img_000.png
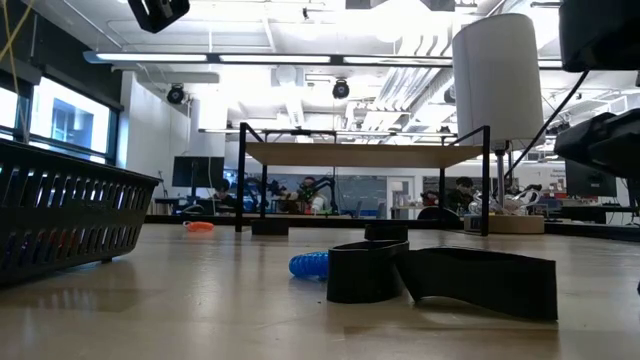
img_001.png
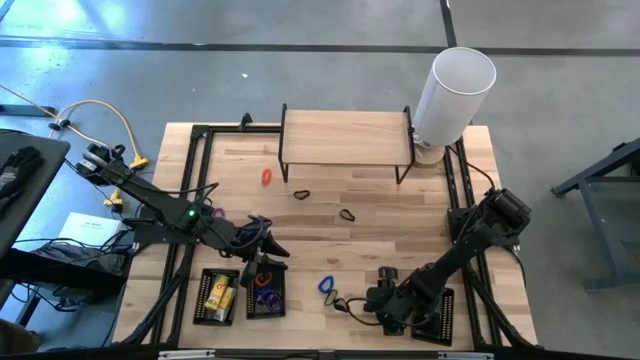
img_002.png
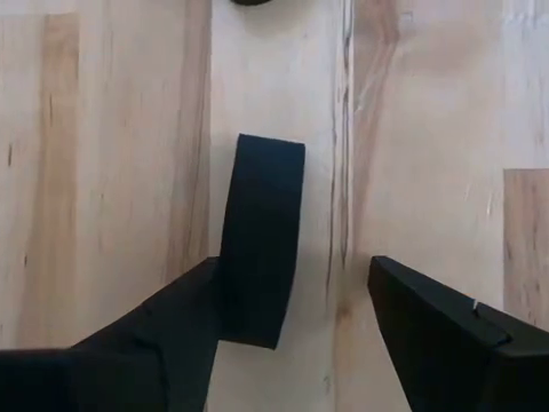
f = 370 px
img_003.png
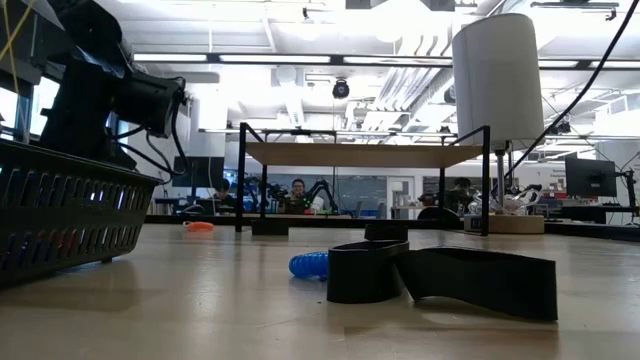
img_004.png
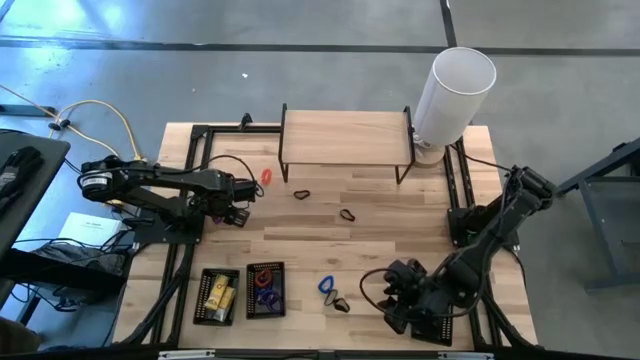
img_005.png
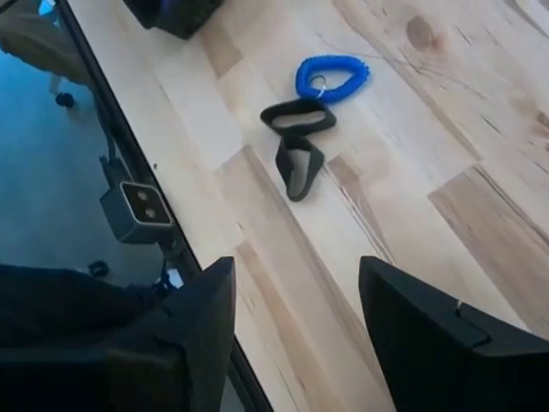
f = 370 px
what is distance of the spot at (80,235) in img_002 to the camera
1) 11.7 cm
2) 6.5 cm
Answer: 1)
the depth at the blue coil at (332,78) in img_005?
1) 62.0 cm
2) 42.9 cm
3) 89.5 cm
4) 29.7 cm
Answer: 4)
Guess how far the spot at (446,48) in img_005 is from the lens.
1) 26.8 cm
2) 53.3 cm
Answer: 1)
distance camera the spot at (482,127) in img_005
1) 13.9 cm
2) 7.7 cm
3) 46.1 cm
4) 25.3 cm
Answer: 4)
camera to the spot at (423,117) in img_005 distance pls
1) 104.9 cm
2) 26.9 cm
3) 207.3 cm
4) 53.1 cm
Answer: 2)
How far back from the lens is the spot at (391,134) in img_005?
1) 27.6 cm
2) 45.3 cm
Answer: 1)
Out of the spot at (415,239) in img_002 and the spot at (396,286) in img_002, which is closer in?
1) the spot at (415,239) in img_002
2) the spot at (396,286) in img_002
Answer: 2)
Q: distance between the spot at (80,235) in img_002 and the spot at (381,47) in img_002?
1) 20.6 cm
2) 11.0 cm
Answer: 2)
